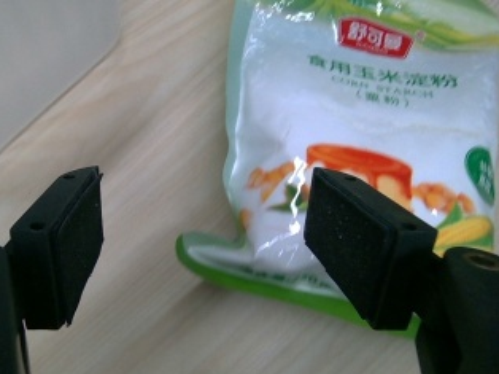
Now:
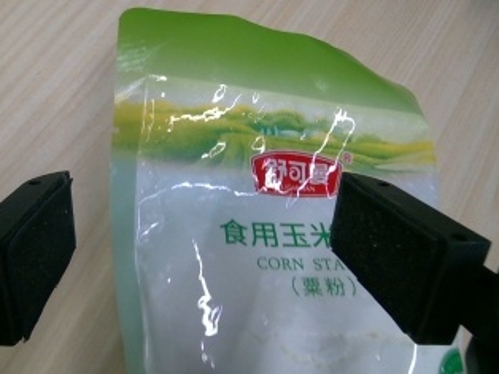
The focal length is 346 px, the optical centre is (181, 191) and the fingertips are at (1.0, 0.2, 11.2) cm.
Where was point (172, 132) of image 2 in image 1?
out of view
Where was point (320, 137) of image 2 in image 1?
[399, 16]
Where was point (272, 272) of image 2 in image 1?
[341, 85]
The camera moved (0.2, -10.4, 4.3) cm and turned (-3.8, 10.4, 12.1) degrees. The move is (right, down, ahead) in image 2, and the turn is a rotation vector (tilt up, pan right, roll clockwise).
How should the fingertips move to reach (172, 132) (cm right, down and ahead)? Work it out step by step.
Match in image 1: out of view, so can't triangulate
Depth ≈ 13.3 cm
Right of the camera = (x - centre x) × depth / focal length = (172 - 181) × 13.3 / 346 = -0.3 cm
Down from the camera = (y - centre y) × depth / focal length = (132 - 191) × 13.3 / 346 = -2.3 cm
From the fingertips = (right, down, depth) - fingertips = (-0.3, -2.3, 13.3) - (1.0, 0.2, 11.2) = (-1.3, -2.5, 2.1) cm
Between the fingers? no
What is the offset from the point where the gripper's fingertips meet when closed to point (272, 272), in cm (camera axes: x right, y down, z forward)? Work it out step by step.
Match in image 1: (341, 85)
Lens distortion: small
With the camera's turn undone = (341, 85) rotated by (3.8, -10.4, -12.1) degrees = (247, 42)
Disparity in y = 42 - 272 = -230 px
Pixels from centre = 42 - 191 = -149 px
Depth = (focal length × move down - pixels from centre × move ahead) / disparity = (346 × (-10.4) - (-149) × 4.3) / (-230) = (-3598.4 - (-640.7)) / (-230) = -2957.7 / (-230) = 12.9 cm
Right of the camera = (x - centre x) × depth / focal length = (272 - 181) × 12.9 / 346 = 3.4 cm
Down from the camera = (y - centre y) × depth / focal length = (272 - 191) × 12.9 / 346 = 3.0 cm
From the fingertips = (right, down, depth) - fingertips = (3.4, 3.0, 12.9) - (1.0, 0.2, 11.2) = (2.4, 2.8, 1.7) cm
Between the fingers? no
